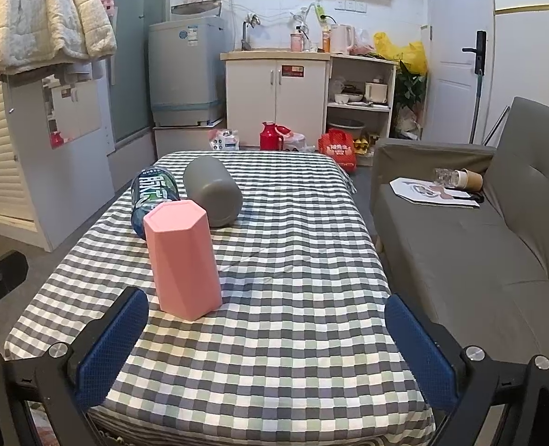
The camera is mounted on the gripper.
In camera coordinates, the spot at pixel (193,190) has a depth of thirty-six centimetres.
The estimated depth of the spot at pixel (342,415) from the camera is seventeen centimetres.
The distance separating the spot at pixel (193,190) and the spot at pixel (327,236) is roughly nineteen centimetres.
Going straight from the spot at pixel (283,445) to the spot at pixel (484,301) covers fifty-eight centimetres.
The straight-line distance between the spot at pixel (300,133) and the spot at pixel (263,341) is one hundred eighty-eight centimetres.
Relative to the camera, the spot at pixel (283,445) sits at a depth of sixteen centimetres.
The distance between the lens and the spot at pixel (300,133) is one hundred ninety-five centimetres.
